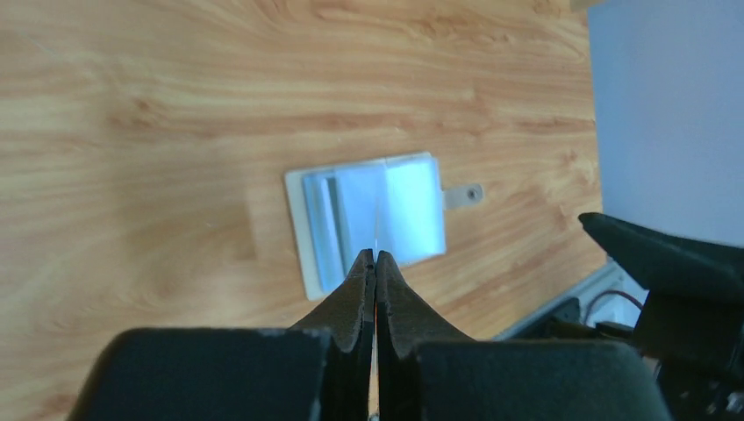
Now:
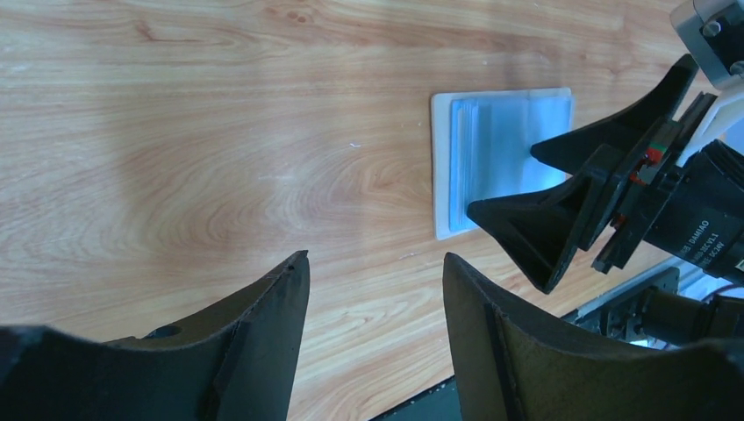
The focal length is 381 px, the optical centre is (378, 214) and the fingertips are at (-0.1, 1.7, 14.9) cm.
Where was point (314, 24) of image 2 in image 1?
[160, 126]
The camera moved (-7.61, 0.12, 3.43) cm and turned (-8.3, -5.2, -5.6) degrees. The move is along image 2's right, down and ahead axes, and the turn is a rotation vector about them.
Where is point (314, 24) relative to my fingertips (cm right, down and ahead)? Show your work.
In image 1: (160, 126)
Lens distortion: small
With the camera's turn undone = (160, 126) rotated by (8.3, 5.2, 5.6) degrees = (207, 51)
Parallax in x = 207 - 314 = -107 px
Pixels from centre = 207 - 378 = -171 px
Depth = (focal length · move right - pixels from centre · move ahead) / parallax = (381 · (-7.61) - (-171) · 3.43) / (-107) = (-2899.41 - (-586.53)) / (-107) = -2312.88 / (-107) = 21.6 cm
Right of the camera = (x - centre x) · depth / focal length = (314 - 378) · 21.6 / 381 = -3.6 cm
Down from the camera = (y - centre y) · depth / focal length = (24 - 214) · 21.6 / 381 = -10.8 cm
From the fingertips = (right, down, depth) - fingertips = (-3.6, -10.8, 21.6) - (-0.1, 1.7, 14.9) = (-3.5, -12.5, 6.7) cm
Would the fingertips close on that exact spot? no
